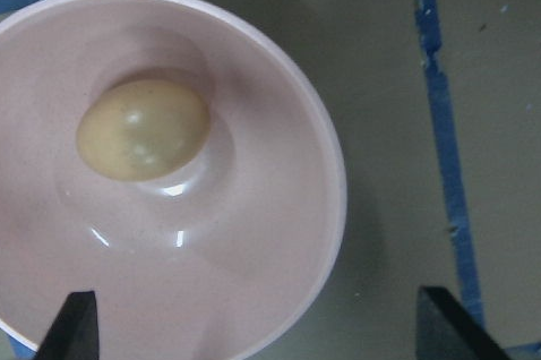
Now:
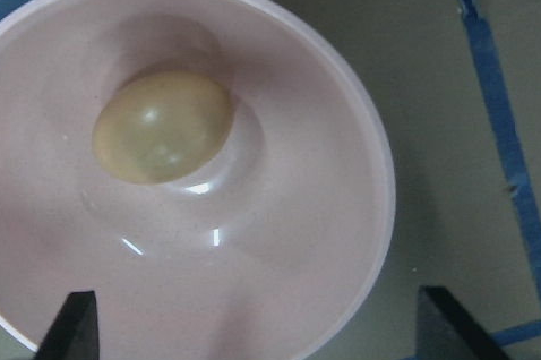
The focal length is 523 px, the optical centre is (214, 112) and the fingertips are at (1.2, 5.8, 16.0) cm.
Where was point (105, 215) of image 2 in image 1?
[78, 205]
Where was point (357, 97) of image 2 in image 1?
[322, 126]
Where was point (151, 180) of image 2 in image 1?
[125, 177]
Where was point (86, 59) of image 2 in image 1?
[82, 58]
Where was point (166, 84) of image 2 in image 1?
[154, 90]
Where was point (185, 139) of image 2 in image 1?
[164, 143]
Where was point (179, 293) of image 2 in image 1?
[138, 287]
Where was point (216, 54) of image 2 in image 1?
[202, 70]
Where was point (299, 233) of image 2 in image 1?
[256, 244]
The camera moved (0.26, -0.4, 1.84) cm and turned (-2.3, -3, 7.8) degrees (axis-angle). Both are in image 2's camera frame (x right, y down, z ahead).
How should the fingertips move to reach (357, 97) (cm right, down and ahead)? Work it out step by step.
Same point in image 1: (322, 126)
Lens distortion: small
With the camera's turn undone = (322, 126) rotated by (2.3, 3, -7.8) degrees = (350, 88)
Shift in y = 88 − 97 = -9 px, too small to triangulate
Depth by eye ≈ 15.6 cm
Right of the camera = (x − centre x) × depth / focal length = (357 − 214) × 15.6 / 523 = 4.3 cm
Down from the camera = (y − centre y) × depth / focal length = (97 − 112) × 15.6 / 523 = -0.4 cm
From the fingertips = (right, down, depth) − fingertips = (4.3, -0.4, 15.6) − (1.2, 5.8, 16.0) = (3.1, -6.2, -0.4) cm
Would closing now pinch that exact spot? no
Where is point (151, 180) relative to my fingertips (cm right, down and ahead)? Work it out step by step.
Same point in image 1: (125, 177)
Lens distortion: small
With the camera's turn undone = (125, 177) rotated by (2.3, 3, -7.8) degrees = (161, 165)
Shift in y = 165 − 180 = -15 px
Pixels from centre = 165 − 112 = 53 px
Depth = (focal length × move down − pixels from centre × move ahead) / shift = (523 × (-0.4) − 53 × 1.84) / (-15) = (-209.2 − 97.52) / (-15) = -306.72 / (-15) = 20.4 cm
Right of the camera = (x − centre x) × depth / focal length = (151 − 214) × 20.4 / 523 = -2.5 cm
Down from the camera = (y − centre y) × depth / focal length = (180 − 112) × 20.4 / 523 = 2.7 cm
From the fingertips = (right, down, depth) − fingertips = (-2.5, 2.7, 20.4) − (1.2, 5.8, 16.0) = (-3.7, -3.1, 4.4) cm
Would closing now pinch that exact spot? no
